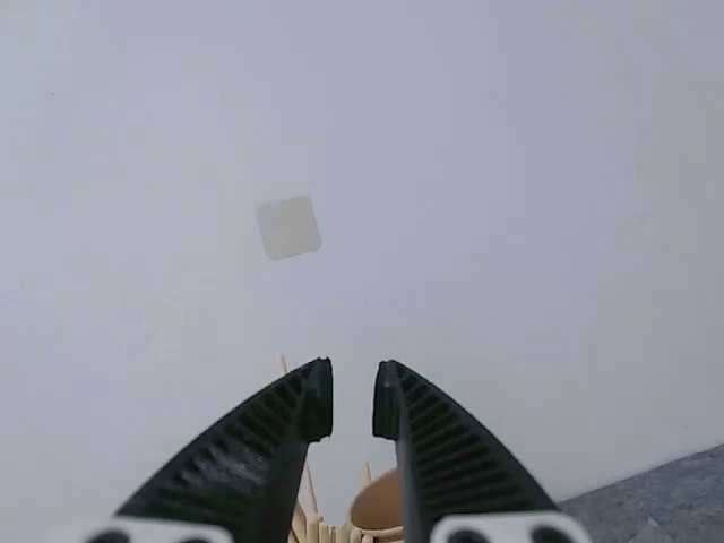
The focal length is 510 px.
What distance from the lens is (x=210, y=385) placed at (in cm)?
52.3

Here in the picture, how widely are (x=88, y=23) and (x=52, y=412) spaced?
0.39m

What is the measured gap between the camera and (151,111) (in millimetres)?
504

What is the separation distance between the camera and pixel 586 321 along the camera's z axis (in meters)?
0.53

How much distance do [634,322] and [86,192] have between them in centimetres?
56.8

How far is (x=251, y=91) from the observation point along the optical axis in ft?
1.66

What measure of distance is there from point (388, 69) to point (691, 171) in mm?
326

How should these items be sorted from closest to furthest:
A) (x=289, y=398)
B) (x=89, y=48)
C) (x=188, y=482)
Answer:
(x=188, y=482)
(x=289, y=398)
(x=89, y=48)

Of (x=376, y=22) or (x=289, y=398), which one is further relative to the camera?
(x=376, y=22)

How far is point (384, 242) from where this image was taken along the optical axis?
0.52 meters

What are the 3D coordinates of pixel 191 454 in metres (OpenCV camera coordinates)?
(-0.032, 0.032, 0.090)

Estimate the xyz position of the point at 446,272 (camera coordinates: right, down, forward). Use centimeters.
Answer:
(7.4, 0.0, 52.4)

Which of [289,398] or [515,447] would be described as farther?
[515,447]

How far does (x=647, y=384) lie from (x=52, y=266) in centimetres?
61.7

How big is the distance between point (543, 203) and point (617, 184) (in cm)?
7.7

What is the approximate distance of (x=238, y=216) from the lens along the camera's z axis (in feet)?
1.68

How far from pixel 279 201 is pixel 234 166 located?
5.6cm

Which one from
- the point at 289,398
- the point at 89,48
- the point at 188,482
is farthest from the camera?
the point at 89,48

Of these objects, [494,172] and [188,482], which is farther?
[494,172]

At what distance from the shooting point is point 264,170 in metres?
0.51

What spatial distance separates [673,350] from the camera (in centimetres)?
53.2

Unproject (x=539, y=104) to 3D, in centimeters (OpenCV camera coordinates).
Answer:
(16.6, -16.9, 51.5)

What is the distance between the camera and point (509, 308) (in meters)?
0.53
